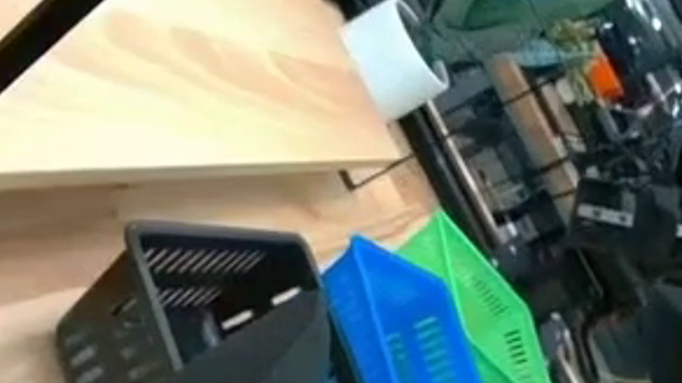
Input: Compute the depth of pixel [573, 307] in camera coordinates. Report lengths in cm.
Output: 75.2 centimeters
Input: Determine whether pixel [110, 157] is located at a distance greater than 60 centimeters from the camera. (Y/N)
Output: N
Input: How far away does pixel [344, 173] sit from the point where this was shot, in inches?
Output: 22.7 inches
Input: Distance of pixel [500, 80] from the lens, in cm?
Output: 217.5 centimeters
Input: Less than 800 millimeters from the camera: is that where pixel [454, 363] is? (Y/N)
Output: Y
